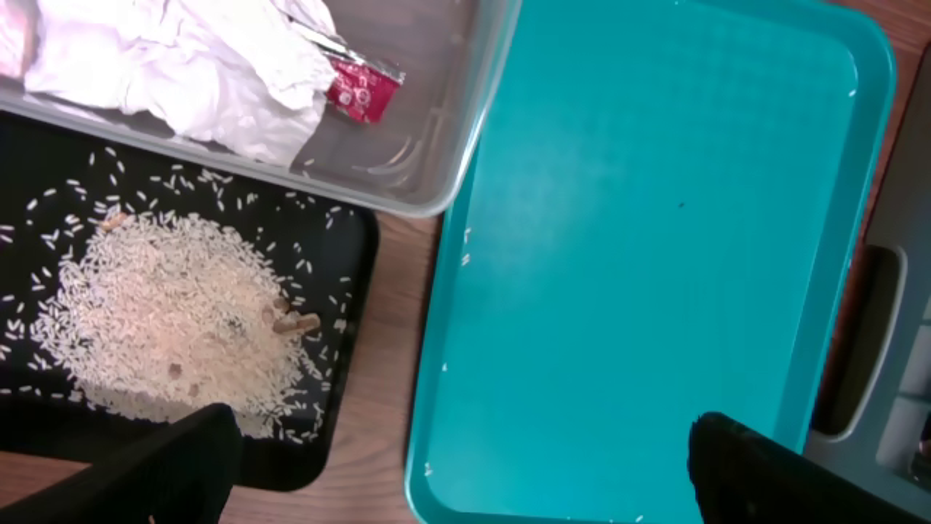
Moving straight along its axis, the tool tip reaches the level of the red wrapper at pixel column 360, row 93 after 20.9 cm.
The side-to-side move that centers the gripper on the red wrapper at pixel column 360, row 93 is 6.0 cm to the left.
Compared with the jaws, the black tray at pixel column 50, row 427 is off to the left.
The approach-axis offset between the TCP and the black tray at pixel column 50, row 427 is 15.0 cm.
The TCP, moving up or down in the tool frame to center on the red wrapper at pixel column 360, row 93, needs to go 4.1 cm up.
